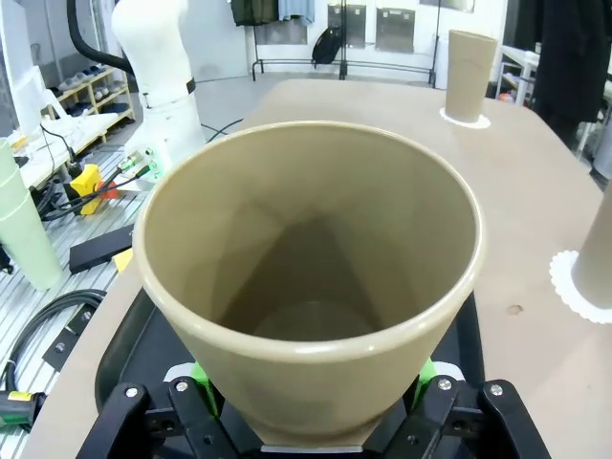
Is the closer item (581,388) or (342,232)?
(342,232)

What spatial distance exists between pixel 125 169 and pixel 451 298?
70.0 centimetres

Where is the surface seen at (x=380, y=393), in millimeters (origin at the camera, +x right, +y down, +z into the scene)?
(16, 35, 72)

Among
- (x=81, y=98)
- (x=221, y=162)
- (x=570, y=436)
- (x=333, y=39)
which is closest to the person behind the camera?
(x=221, y=162)

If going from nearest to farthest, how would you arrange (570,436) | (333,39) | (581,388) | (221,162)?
(221,162), (570,436), (581,388), (333,39)

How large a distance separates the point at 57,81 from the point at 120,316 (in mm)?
3334

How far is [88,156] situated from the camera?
81.1 cm

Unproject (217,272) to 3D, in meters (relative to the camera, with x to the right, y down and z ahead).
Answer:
(-0.032, 0.012, 0.118)

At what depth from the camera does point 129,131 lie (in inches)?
113.24

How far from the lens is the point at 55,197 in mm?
599

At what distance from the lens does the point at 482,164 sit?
43.2 cm

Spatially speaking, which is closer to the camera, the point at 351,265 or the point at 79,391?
the point at 351,265

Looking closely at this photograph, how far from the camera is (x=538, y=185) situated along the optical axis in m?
0.40

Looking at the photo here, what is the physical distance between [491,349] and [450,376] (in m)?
0.17

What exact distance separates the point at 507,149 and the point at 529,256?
0.835 ft

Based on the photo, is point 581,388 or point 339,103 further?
point 339,103

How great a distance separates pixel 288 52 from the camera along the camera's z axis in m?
3.59

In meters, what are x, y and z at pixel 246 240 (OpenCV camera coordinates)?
(-0.022, 0.001, 0.124)

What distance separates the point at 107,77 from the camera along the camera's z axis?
2656mm

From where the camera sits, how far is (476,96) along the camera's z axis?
19.99 inches

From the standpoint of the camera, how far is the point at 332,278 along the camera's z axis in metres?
0.14

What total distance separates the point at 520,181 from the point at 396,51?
3.67 metres

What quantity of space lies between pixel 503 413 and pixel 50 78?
3.53 meters
